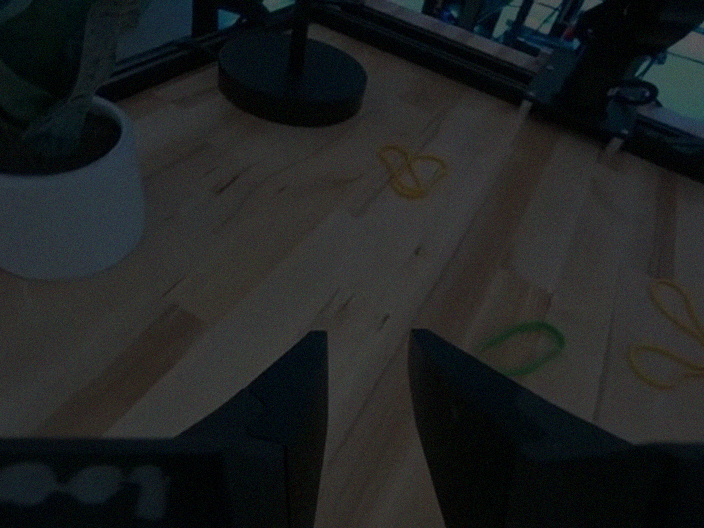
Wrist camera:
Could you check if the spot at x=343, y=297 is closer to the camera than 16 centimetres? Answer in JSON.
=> {"estimate": false}
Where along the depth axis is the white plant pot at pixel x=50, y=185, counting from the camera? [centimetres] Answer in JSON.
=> {"estimate_cm": 23.4}
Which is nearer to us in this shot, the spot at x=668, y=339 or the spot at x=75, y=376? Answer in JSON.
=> {"estimate": "spot at x=75, y=376"}
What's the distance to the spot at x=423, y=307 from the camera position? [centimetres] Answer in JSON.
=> {"estimate_cm": 32.8}
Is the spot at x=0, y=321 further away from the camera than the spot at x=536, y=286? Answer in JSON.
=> {"estimate": false}
